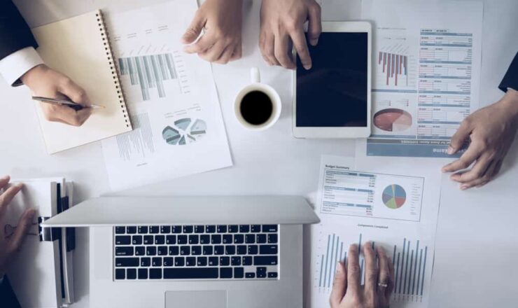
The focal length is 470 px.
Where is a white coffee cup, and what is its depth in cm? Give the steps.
Location: (264, 90)
Endpoints: (254, 67), (261, 129)
Size in pixels = sqrt((261 - 254)^2 + (129 - 67)^2) = 62 px
Physical size: about 10.3 cm
Distance = focal length * physical size / size in pixels = 470 * 10.3 / 62 = 78.1 cm
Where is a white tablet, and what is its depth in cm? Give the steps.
Location: (334, 83)
Endpoints: (322, 136), (350, 22)
Size in pixels = sqrt((350 - 322)^2 + (136 - 22)^2) = 117 px
Physical size: about 20.2 cm
Distance = focal length * physical size / size in pixels = 470 * 20.2 / 117 = 81.1 cm
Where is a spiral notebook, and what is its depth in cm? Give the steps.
Location: (88, 73)
Endpoints: (74, 17), (91, 141)
Size in pixels = sqrt((91 - 74)^2 + (141 - 17)^2) = 125 px
Physical size: about 21.7 cm
Distance = focal length * physical size / size in pixels = 470 * 21.7 / 125 = 81.6 cm
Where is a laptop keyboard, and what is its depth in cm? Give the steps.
Location: (196, 251)
Endpoints: (113, 254), (277, 251)
Size in pixels = sqrt((277 - 113)^2 + (254 - 251)^2) = 164 px
Physical size: about 27.2 cm
Distance = focal length * physical size / size in pixels = 470 * 27.2 / 164 = 78.0 cm
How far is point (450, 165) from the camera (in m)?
0.825
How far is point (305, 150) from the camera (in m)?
0.826
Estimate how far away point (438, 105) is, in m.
0.834
